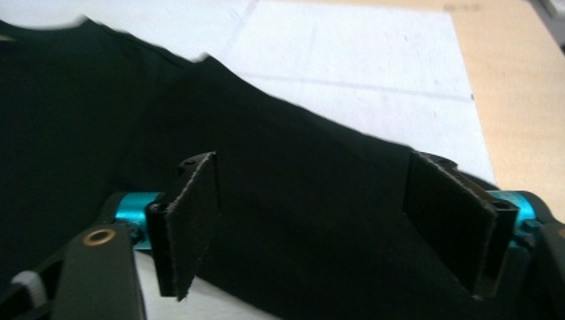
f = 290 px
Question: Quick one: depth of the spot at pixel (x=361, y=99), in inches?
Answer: 8.2 inches

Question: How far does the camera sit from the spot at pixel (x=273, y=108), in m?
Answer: 0.199 metres

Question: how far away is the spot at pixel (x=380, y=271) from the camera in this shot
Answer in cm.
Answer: 13.3 centimetres

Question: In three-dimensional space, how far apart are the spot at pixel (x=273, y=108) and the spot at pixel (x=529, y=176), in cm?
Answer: 17.2 centimetres

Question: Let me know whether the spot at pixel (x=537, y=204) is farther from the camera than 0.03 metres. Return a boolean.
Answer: True

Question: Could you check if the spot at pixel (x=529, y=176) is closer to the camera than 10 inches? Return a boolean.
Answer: True

